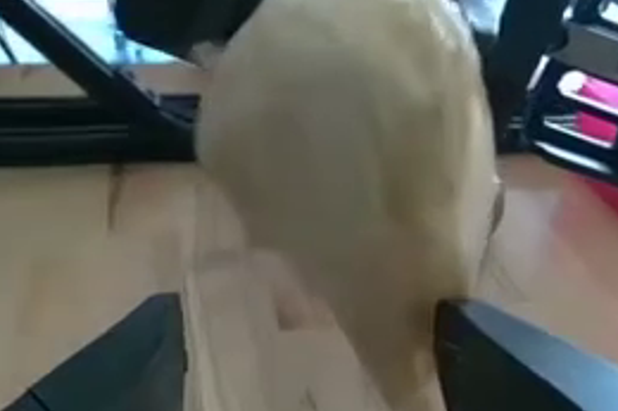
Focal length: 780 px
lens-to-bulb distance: 10.5 cm
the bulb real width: 4.8 cm
